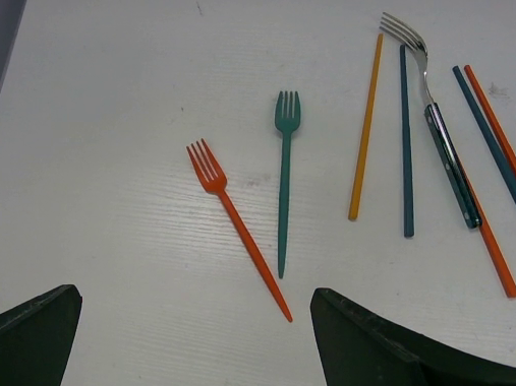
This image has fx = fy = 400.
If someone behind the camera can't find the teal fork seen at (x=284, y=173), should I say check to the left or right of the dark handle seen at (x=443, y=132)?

left

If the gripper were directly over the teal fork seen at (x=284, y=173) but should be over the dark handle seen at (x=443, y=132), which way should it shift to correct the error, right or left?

right

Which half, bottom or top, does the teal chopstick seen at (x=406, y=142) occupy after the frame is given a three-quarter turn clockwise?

top

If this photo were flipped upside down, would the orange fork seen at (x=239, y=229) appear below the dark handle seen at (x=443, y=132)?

no

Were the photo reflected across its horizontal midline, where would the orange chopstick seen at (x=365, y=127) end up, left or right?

right

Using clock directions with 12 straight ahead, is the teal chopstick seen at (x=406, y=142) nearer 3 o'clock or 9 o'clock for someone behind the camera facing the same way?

3 o'clock

